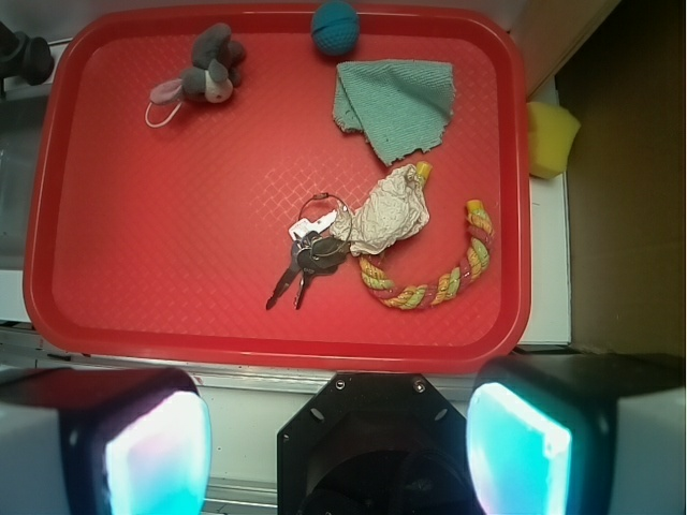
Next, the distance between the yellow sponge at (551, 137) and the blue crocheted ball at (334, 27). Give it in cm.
about 18.5 cm
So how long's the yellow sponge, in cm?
about 5.6 cm
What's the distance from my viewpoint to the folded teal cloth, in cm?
about 26.6 cm
